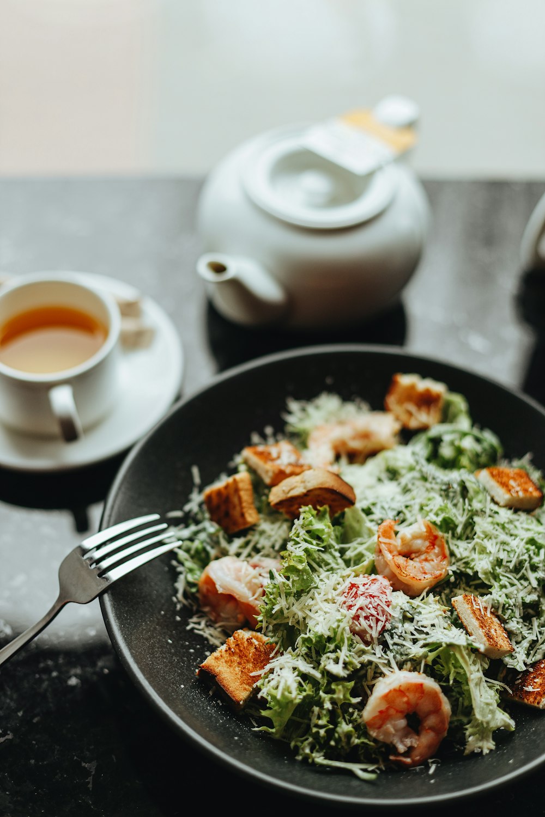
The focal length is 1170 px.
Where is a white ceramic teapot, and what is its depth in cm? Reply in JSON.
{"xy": [306, 235], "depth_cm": 65.8}
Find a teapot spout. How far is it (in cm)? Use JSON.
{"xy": [242, 289], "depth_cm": 65.6}
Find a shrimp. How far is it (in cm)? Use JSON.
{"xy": [402, 705], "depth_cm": 50.4}
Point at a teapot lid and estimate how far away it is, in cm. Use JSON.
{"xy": [313, 184], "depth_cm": 68.1}
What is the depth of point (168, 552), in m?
0.58
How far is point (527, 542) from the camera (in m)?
0.56
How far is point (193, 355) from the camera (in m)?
0.70
